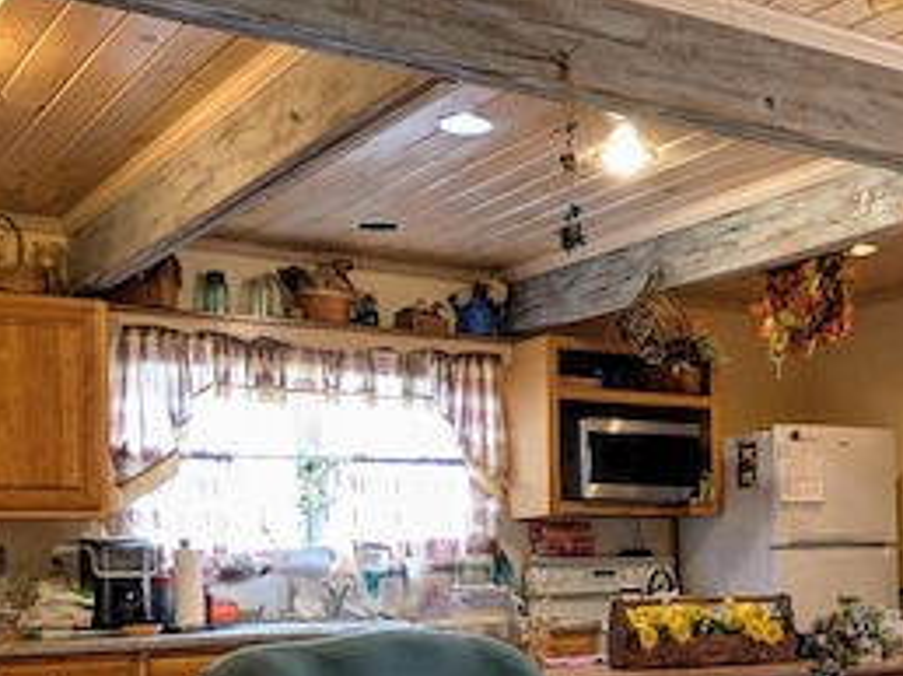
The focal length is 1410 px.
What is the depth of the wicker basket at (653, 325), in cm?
405.9
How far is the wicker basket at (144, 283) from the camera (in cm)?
533.2
